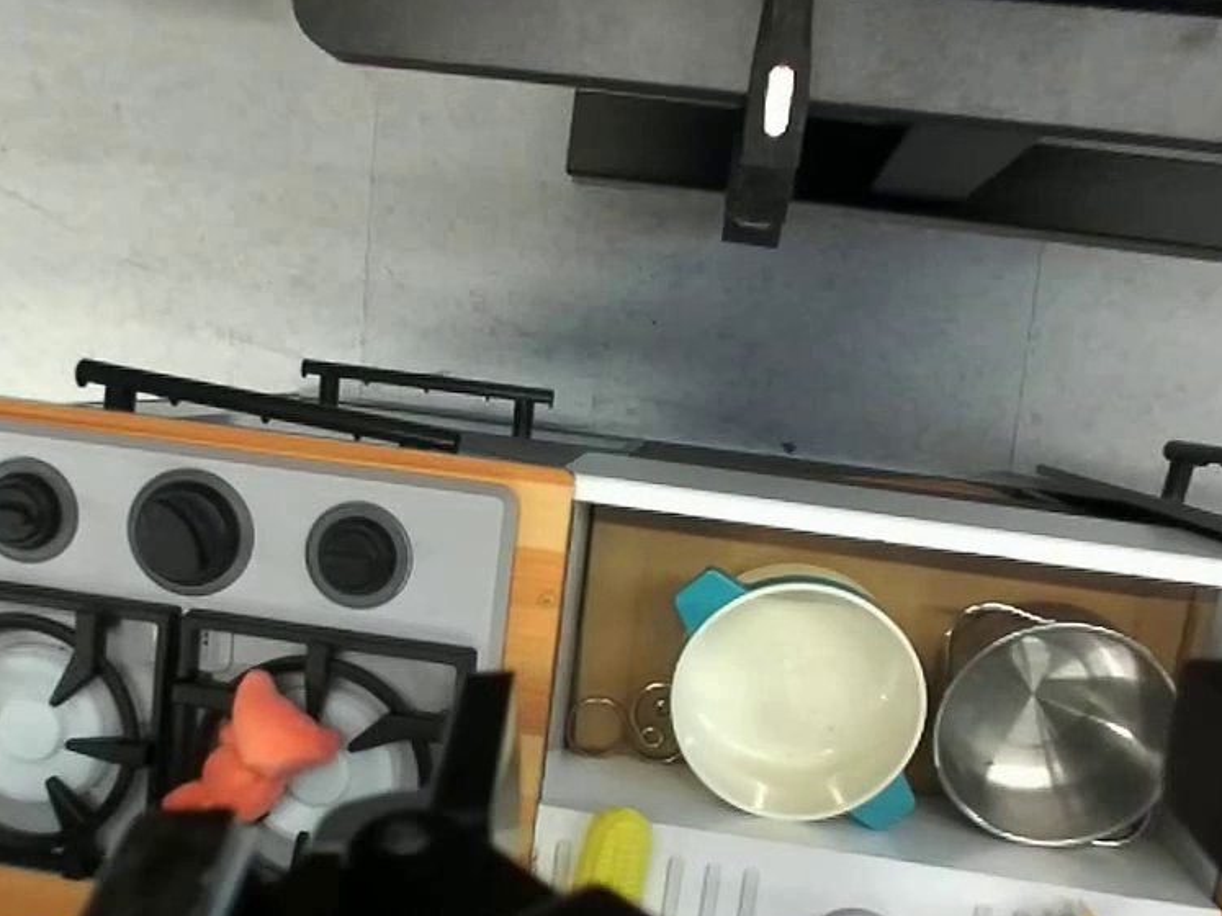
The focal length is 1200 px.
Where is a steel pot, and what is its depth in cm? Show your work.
Pixel: (1055, 736)
Endpoints: (1039, 847), (1063, 622)
Size in pixels = √((1063 − 1039)² + (847 − 622)²) = 226 px
Actual size ≈ 11.7 cm
Distance from the camera = focal length × actual size ÷ size in pixels = 1200 × 11.7 ÷ 226 = 62.1 cm
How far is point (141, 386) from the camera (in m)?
0.647
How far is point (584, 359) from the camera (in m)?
1.152
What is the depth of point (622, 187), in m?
1.120
